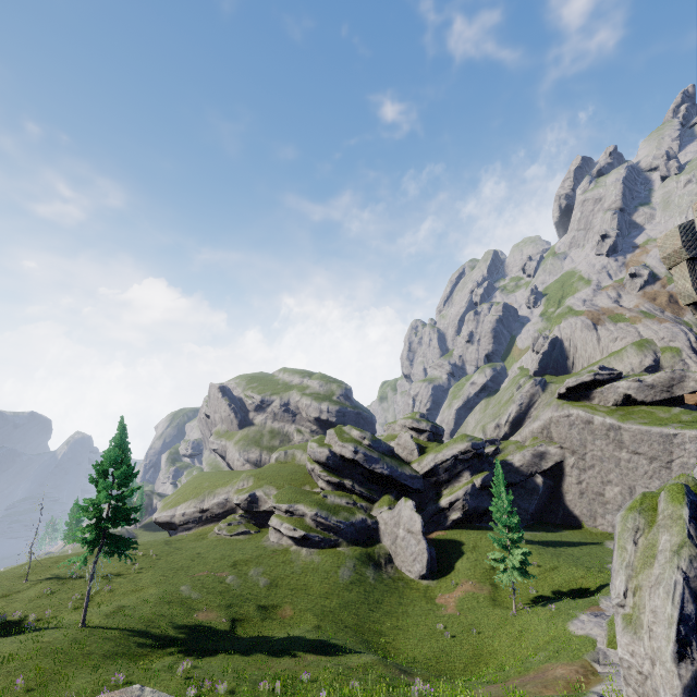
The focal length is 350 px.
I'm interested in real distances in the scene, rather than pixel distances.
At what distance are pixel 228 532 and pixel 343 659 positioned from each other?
2987 centimetres

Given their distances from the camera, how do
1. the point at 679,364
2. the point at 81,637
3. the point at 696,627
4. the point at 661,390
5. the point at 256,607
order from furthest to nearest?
the point at 679,364
the point at 661,390
the point at 256,607
the point at 81,637
the point at 696,627

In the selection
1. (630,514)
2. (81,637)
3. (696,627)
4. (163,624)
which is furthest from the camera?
(163,624)

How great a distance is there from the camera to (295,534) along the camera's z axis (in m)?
45.5

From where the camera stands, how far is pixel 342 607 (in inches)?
1396

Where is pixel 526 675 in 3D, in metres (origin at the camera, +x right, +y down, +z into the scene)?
(11.46, 21.06, 22.42)

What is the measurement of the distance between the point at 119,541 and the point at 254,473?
33967 millimetres

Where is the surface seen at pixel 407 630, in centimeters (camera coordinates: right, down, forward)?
(572, 2714, 3359)

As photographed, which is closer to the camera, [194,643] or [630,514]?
[630,514]

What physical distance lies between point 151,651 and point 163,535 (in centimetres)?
5876

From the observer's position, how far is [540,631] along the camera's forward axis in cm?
2812

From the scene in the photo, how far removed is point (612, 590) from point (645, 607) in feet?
4.31

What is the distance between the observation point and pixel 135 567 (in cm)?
3866

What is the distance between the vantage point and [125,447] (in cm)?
2983

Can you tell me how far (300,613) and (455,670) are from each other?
47.4 feet

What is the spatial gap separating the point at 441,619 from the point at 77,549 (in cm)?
8147

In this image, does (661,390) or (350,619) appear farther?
(661,390)

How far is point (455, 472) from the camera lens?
53969 millimetres

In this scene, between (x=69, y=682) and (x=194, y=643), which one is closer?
(x=69, y=682)

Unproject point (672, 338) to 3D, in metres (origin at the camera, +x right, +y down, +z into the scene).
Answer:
(62.17, -1.99, 66.88)

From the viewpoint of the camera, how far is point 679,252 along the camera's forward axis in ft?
57.1

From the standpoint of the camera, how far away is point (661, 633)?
45.8 ft

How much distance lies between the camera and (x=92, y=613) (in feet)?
94.9
